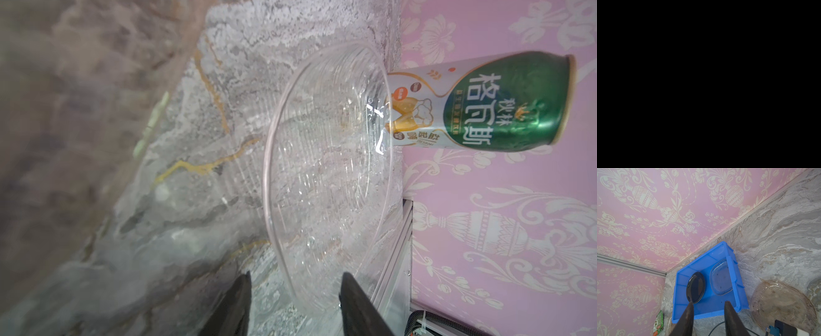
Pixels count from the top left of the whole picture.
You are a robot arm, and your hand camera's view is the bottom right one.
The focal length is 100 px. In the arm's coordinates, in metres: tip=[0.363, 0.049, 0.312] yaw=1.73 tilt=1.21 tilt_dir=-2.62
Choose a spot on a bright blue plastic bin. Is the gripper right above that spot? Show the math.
Bright blue plastic bin: at (701, 261)
Going straight down, the gripper lands at: (778, 315)
Error right in the image ≈ -0.253 m
Error up in the image ≈ 0.228 m
Image right, in the arm's axes = (cos(yaw), sin(yaw)) = (cos(1.73), sin(1.73)) = (-0.159, 0.987)
Image up, in the arm's axes = (-sin(yaw), cos(yaw)) = (-0.987, -0.159)
Move = error right × image right + error up × image up = -0.253 × (-0.159, 0.987) + 0.228 × (-0.987, -0.159) = (-0.185, -0.286) m
Goal = tip + move = (0.363, 0.049) + (-0.185, -0.286) = (0.178, -0.237) m
Length of the move = √((-0.185)² + (-0.286)²) = 0.341 m
Lined up (within 0.02 m)? 0.341 ≥ 0.02, so no
